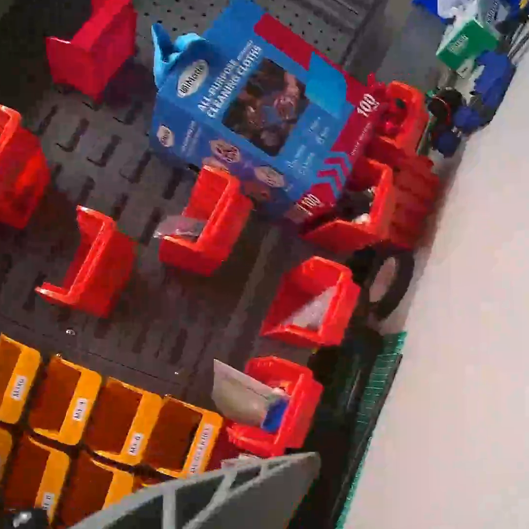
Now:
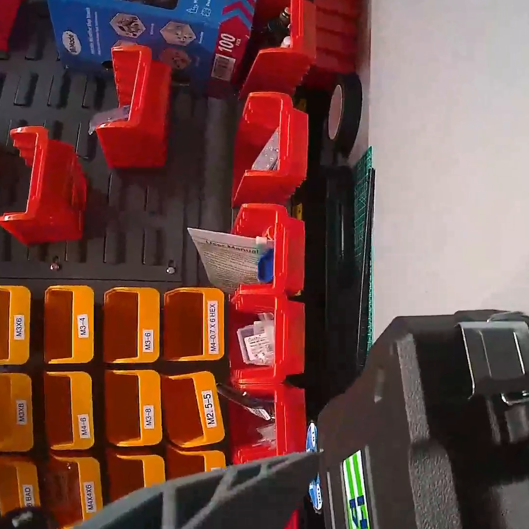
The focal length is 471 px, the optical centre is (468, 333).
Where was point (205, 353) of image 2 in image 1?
[184, 472]
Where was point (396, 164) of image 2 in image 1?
[425, 368]
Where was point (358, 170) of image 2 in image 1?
[386, 344]
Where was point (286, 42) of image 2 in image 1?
[363, 219]
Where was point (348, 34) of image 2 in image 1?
[418, 213]
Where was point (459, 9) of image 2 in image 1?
[526, 278]
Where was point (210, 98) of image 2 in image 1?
[274, 225]
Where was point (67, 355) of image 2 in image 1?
[54, 430]
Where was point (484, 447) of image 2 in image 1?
out of view
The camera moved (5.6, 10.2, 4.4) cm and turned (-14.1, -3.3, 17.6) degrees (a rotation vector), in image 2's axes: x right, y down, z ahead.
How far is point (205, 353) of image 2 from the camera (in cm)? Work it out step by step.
In image 1: (184, 472)
Lens distortion: too large to triangulate
Depth ≈ 57.0 cm
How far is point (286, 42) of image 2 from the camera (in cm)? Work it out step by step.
In image 1: (363, 219)
Lens distortion: too large to triangulate
Depth ≈ 53.7 cm
